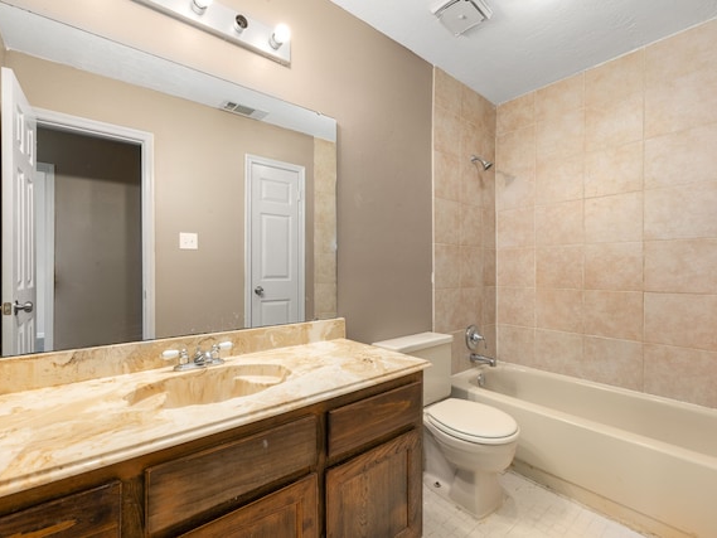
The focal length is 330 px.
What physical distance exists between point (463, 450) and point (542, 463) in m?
0.64

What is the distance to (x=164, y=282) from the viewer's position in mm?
1194

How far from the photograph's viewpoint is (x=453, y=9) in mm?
1609

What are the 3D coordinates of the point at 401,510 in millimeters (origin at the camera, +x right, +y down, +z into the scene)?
(146, 830, 1146)

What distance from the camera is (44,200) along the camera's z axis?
0.97m

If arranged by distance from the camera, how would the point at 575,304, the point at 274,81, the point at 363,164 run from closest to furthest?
the point at 274,81
the point at 363,164
the point at 575,304

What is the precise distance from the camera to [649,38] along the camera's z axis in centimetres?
187

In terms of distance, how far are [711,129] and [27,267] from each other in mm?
2976

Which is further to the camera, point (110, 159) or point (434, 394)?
point (434, 394)

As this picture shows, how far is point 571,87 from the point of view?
2231 mm

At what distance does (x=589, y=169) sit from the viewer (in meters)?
2.16

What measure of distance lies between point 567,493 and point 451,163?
1.99m

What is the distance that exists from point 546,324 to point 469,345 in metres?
0.56

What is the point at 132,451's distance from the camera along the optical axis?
63 centimetres

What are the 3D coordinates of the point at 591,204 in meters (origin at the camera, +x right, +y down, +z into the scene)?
(1.49, -0.41, 2.15)

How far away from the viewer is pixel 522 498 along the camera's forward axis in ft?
5.70

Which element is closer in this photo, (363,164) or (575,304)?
(363,164)

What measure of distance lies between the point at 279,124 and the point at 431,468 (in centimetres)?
195

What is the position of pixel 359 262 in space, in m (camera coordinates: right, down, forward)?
(0.01, -0.03, 1.74)

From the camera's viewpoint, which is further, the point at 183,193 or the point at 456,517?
the point at 456,517

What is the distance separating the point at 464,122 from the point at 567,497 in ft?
7.56

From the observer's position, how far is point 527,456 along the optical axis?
6.18ft

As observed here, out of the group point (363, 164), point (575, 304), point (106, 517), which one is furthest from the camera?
point (575, 304)
